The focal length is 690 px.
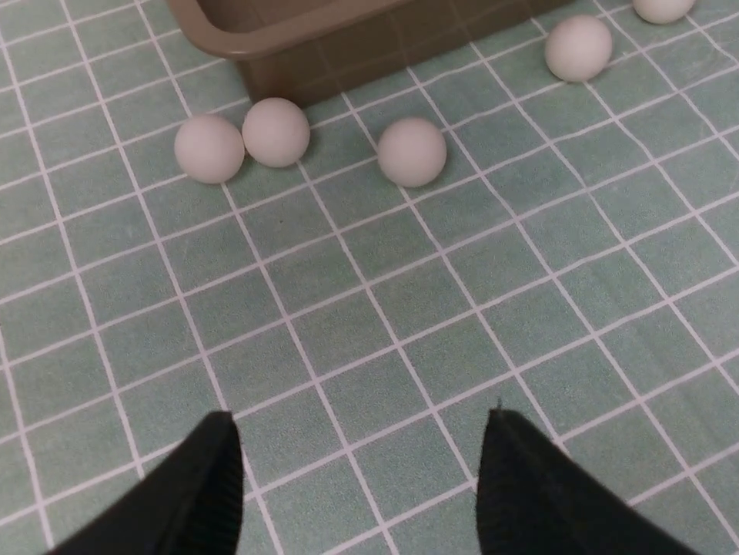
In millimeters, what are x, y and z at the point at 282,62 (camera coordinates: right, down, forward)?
(-48, -119, 386)

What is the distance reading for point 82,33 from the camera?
480mm

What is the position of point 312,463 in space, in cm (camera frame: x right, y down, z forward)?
(-2.8, 9.1, 33.8)

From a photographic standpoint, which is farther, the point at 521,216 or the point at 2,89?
the point at 2,89

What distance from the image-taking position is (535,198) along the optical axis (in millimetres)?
415

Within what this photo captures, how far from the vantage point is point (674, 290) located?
386 mm

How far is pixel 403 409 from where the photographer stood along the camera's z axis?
1.154ft

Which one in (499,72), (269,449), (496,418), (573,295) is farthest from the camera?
(499,72)

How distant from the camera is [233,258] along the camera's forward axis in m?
0.39

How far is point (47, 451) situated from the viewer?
0.34 metres

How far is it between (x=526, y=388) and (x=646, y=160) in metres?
0.17

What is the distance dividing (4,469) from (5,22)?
0.32 m

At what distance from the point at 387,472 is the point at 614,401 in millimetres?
120

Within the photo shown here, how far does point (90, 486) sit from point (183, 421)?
0.171 ft

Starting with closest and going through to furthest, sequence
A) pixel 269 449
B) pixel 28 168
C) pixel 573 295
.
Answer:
pixel 269 449 → pixel 573 295 → pixel 28 168

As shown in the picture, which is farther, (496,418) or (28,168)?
(28,168)

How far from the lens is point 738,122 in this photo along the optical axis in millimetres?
442

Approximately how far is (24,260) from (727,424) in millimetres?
385

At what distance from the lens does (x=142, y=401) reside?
35.2 cm

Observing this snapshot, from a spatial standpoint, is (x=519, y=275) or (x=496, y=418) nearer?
(x=496, y=418)

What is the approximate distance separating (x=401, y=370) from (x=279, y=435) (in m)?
0.07

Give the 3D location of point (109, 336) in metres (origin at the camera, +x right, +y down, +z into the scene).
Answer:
(-0.140, 0.032, 0.370)

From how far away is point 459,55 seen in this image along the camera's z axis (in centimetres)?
47.0
